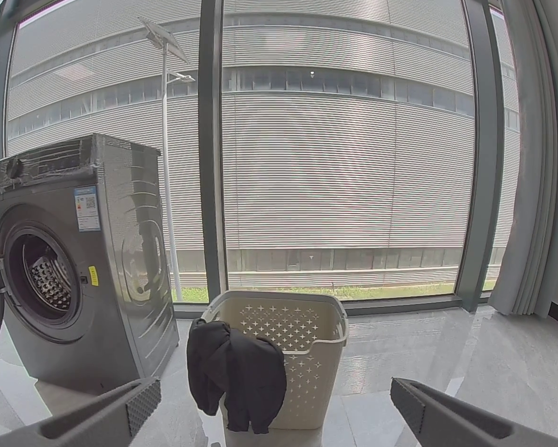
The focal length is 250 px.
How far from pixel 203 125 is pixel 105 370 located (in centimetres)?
98.4

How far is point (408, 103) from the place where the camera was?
3.767 ft

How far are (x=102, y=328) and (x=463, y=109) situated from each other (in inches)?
75.78

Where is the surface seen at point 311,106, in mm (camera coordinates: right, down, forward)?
(152, -555, 1123)

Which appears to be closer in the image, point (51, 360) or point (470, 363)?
point (51, 360)

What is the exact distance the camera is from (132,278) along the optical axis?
2.098ft

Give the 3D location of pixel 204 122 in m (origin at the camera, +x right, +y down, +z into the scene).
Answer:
(-0.306, -0.425, 0.980)

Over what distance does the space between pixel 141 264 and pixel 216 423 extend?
551 millimetres

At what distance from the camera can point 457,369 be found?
0.774 metres

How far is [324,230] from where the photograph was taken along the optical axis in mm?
1237

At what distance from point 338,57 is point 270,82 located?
35.7cm

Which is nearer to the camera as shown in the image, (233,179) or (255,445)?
(255,445)

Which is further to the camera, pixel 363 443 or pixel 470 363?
pixel 470 363

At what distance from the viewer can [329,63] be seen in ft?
3.559

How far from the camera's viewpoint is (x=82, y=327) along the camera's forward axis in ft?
1.839

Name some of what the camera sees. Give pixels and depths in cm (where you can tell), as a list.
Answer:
- grey washing machine (88, 273): 53.6 cm
- cream laundry basket (306, 330): 75.9 cm
- curtain (525, 175)

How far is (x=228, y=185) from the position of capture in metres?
1.165

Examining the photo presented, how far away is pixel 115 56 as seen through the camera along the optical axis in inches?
39.75
